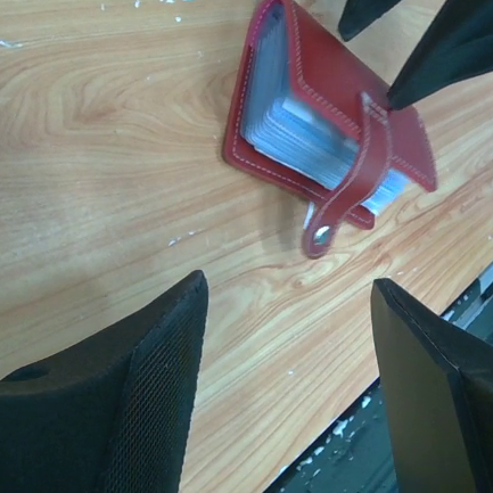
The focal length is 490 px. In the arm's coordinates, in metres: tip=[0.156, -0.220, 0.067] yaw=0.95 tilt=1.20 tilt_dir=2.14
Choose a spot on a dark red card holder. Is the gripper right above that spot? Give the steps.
Dark red card holder: at (339, 88)
Going straight down, the gripper lands at: (182, 289)
Offset right in the picture ≈ 0.043 m
Offset up in the picture ≈ 0.085 m
Picture right, in the arm's axes = (cos(yaw), sin(yaw)) = (cos(0.95), sin(0.95)) = (0.582, 0.813)
Picture up, in the arm's axes = (-sin(yaw), cos(yaw)) = (-0.813, 0.582)
Move = offset right × picture right + offset up × picture up = 0.043 × (0.582, 0.813) + 0.085 × (-0.813, 0.582) = (-0.044, 0.084) m
New position = tip + move = (0.156, -0.220) + (-0.044, 0.084) = (0.112, -0.136) m
Distance to move = √((-0.044)² + 0.084²) = 0.095 m
Lined up (within 0.02 m)? 0.095 ≥ 0.02, so no
